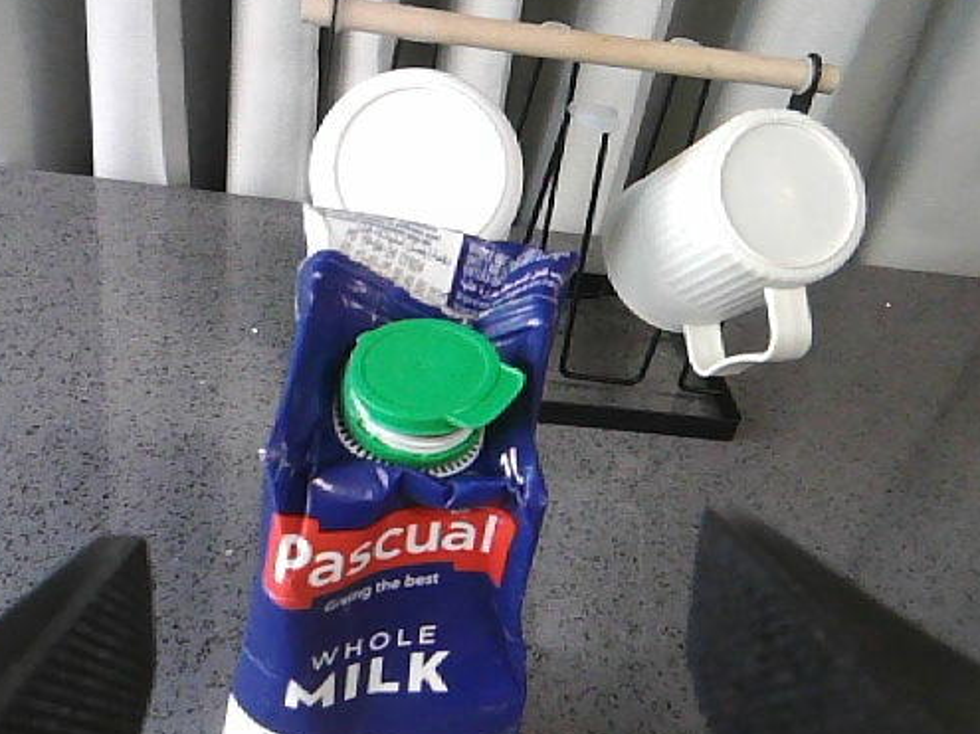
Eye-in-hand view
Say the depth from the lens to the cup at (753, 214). About 391 millimeters.
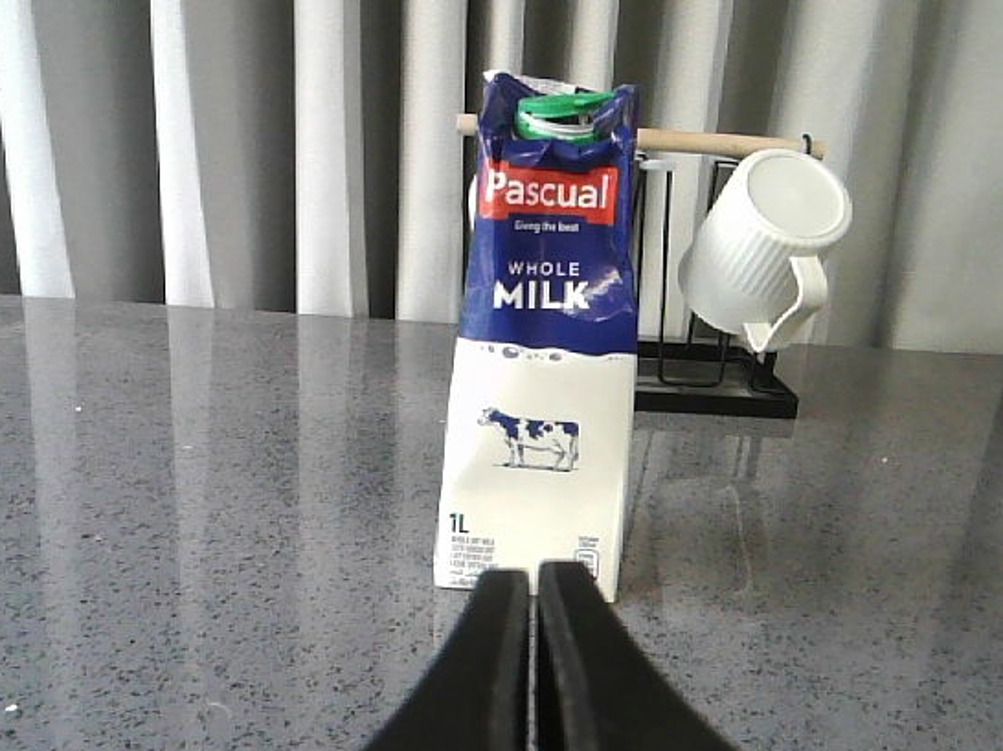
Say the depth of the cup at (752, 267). About 541 millimeters.
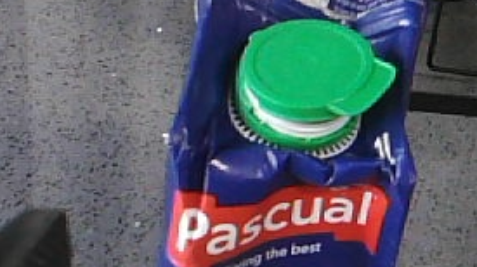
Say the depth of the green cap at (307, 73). About 188 millimeters.
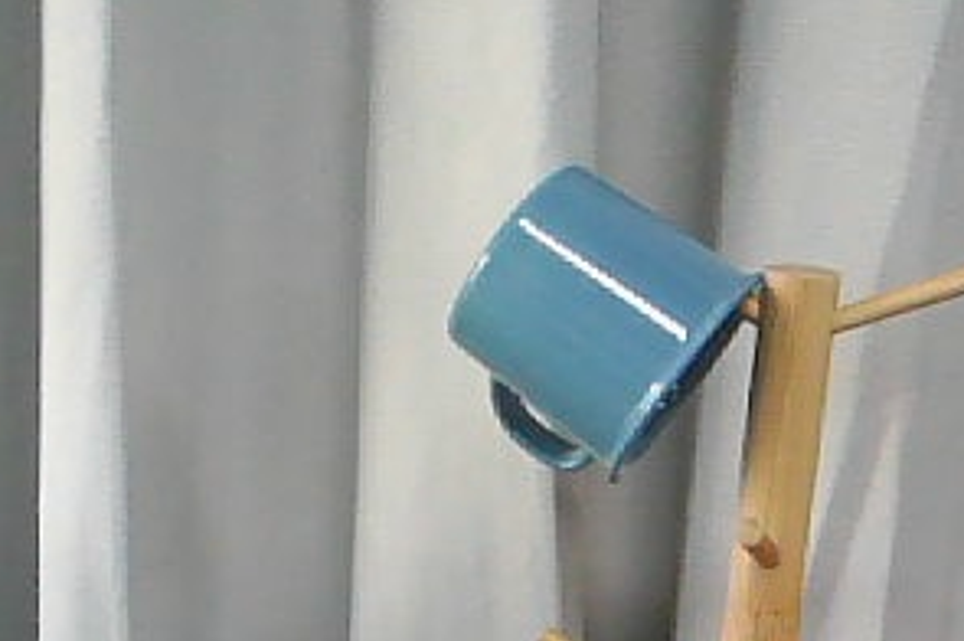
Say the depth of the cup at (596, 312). About 442 millimeters.
